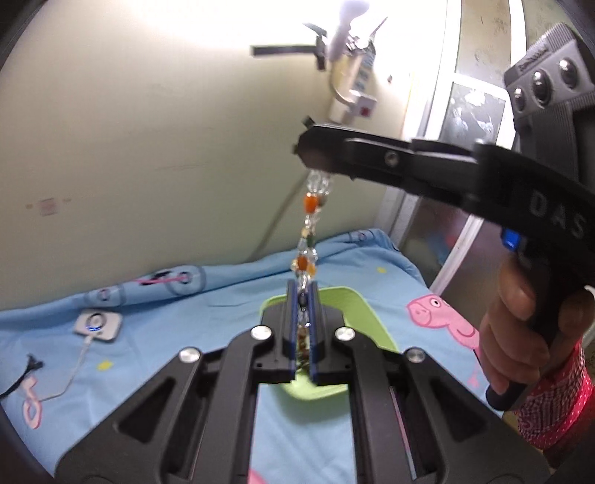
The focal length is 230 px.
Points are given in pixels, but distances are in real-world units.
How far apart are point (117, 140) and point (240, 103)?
18.1 centimetres

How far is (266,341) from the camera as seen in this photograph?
0.231ft

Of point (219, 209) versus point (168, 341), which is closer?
point (168, 341)

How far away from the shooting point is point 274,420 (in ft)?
0.732

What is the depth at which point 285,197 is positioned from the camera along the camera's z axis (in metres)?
0.427

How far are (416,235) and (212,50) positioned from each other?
26.53 inches

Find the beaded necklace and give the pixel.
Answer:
(310, 230)

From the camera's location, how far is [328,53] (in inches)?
9.28

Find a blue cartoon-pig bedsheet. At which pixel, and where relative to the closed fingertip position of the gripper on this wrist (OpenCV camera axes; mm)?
[186, 327], offset (-183, 111, 183)

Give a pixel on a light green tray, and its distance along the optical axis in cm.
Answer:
(357, 308), 37.2 cm

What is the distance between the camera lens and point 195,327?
319 millimetres

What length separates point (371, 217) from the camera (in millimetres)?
649

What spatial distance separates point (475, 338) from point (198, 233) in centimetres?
60.9

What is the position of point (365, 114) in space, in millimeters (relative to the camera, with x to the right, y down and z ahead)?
(112, -210, 346)

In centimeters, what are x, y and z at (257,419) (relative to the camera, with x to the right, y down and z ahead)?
(-5.6, 23.4, 22.1)

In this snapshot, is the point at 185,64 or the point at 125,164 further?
the point at 125,164

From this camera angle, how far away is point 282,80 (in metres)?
0.294

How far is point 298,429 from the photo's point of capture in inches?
8.54

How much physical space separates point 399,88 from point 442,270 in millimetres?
480

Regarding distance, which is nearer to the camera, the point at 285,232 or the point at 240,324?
the point at 240,324
